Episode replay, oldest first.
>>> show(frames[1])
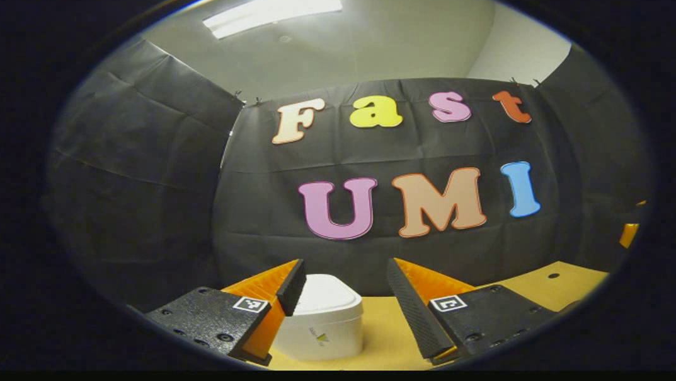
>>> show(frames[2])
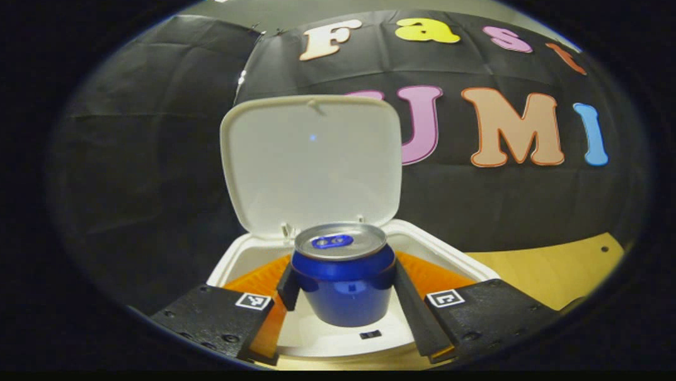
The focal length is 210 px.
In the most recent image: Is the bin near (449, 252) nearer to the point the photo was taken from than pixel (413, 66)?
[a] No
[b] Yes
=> b
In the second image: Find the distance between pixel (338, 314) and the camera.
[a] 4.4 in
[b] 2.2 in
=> a
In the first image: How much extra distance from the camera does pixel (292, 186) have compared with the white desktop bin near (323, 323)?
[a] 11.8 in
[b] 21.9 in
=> b
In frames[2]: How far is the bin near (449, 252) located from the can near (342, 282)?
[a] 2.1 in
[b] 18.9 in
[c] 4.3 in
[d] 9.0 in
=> c
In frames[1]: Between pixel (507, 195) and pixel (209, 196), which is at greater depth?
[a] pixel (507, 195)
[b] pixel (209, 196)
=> b
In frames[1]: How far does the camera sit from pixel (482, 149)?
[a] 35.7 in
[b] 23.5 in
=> b
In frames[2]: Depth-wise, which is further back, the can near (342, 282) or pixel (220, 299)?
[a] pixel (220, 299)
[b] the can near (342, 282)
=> b
